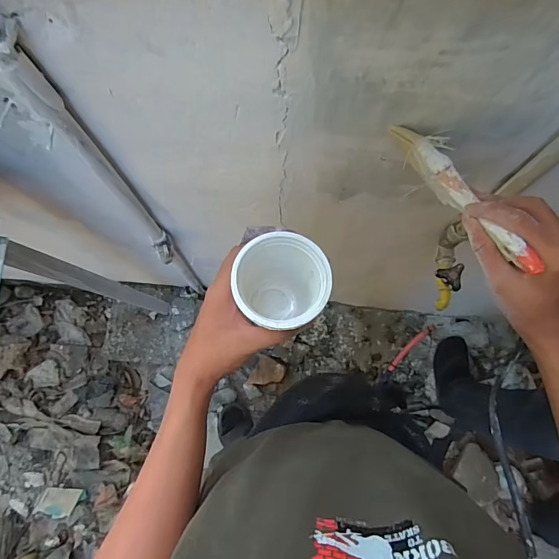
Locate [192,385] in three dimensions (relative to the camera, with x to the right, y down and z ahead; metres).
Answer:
(-0.080, 0.098, 0.376)

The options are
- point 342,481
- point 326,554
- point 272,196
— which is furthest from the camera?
point 272,196

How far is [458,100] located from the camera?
399mm

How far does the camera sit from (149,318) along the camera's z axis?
1336 mm

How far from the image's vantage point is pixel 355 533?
26.3cm

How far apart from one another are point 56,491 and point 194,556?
1.45m

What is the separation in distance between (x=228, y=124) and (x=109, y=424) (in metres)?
1.31

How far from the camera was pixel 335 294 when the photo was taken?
1.51 m

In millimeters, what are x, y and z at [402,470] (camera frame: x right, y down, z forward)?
(100, 155, 332)

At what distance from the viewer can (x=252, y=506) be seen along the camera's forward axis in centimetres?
29.6

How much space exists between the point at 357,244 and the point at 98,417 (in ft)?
3.57

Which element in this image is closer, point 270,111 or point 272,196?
point 270,111

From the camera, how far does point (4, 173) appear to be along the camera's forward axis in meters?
0.61

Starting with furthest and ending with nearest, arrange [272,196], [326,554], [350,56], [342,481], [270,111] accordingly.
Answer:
[272,196] > [270,111] > [350,56] > [342,481] > [326,554]

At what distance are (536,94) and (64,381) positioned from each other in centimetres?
157.4

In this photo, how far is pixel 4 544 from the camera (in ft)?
4.38

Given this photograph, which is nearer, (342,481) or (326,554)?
(326,554)

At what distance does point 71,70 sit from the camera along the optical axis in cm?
38.8

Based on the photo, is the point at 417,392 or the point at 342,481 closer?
the point at 342,481

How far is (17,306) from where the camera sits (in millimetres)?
1529

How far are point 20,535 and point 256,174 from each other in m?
1.51

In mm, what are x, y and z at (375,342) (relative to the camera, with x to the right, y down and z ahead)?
(334, 219, 1423)

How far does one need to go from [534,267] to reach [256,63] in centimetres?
29.1
